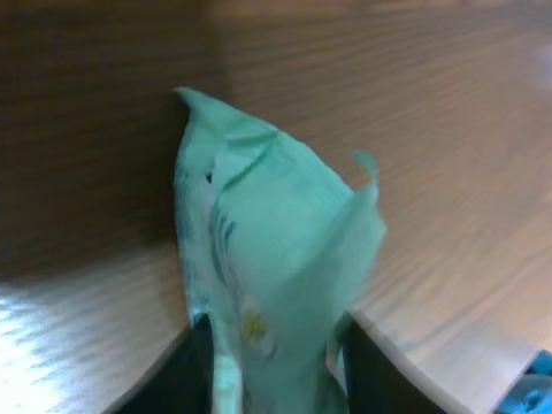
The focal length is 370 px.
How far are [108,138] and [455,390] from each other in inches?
14.74

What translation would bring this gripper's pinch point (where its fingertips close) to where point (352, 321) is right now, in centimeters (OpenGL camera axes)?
(2.0, 0.8, 1.0)

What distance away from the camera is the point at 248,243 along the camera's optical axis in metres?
0.095

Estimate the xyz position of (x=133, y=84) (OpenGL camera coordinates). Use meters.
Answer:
(-0.039, 0.034, -0.101)

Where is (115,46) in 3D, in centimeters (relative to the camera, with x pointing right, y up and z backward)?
(-4.2, 4.2, -9.5)

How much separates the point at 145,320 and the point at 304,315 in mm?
61

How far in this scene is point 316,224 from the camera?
3.95 inches

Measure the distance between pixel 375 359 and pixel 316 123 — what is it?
100 mm

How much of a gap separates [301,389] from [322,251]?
3.3cm

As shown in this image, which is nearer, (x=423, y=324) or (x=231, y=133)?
(x=231, y=133)

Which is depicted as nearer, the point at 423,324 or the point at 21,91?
the point at 21,91

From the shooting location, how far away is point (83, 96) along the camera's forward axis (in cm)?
9.3

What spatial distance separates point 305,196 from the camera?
4.14 inches

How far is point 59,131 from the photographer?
0.092 m

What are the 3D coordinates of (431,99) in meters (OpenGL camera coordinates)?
(0.081, 0.056, -0.195)

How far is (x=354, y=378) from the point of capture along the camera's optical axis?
0.080 metres

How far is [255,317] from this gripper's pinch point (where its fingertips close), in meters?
0.009

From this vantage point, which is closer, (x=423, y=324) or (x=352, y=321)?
(x=352, y=321)

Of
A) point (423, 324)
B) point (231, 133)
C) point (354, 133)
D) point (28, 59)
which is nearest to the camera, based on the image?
point (28, 59)

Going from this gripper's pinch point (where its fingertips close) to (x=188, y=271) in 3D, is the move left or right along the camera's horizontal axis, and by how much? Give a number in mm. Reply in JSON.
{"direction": "left", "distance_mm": 26}

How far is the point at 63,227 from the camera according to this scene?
9.9 cm

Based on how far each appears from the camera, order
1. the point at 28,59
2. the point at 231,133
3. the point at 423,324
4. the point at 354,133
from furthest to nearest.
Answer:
1. the point at 423,324
2. the point at 354,133
3. the point at 231,133
4. the point at 28,59

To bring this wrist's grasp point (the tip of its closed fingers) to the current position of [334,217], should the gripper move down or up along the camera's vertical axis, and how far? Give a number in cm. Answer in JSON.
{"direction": "up", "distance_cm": 3.1}

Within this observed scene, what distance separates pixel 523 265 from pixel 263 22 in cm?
37.5

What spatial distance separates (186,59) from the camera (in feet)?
0.354

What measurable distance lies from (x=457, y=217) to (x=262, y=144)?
18.8 centimetres

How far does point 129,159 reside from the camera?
0.345ft
